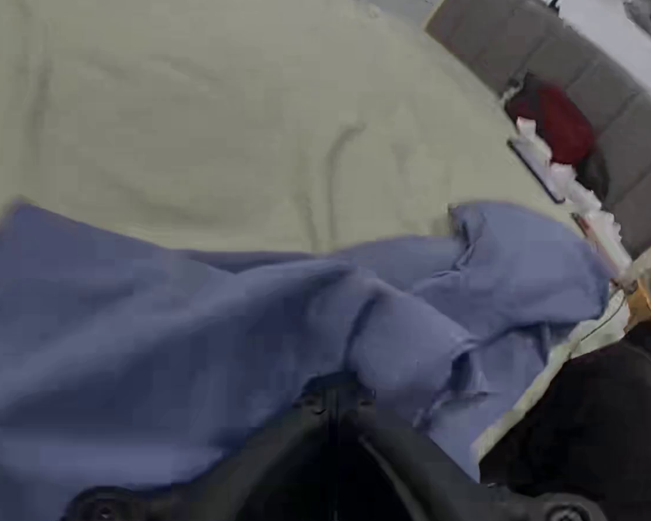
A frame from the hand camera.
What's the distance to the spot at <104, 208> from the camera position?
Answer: 5.4 inches
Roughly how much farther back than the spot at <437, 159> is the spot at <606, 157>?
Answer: 11.2 inches
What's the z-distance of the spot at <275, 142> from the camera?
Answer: 8.7 inches
